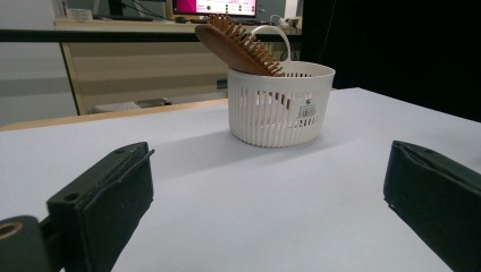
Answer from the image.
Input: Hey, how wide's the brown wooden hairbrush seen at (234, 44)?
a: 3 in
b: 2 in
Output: b: 2 in
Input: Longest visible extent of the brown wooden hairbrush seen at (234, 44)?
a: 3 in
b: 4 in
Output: b: 4 in
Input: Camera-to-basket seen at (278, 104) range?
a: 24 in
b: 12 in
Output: b: 12 in
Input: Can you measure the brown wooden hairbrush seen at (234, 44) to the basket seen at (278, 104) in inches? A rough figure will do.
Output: 4 in
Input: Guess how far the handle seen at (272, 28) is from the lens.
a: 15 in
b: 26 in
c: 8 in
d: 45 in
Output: a: 15 in
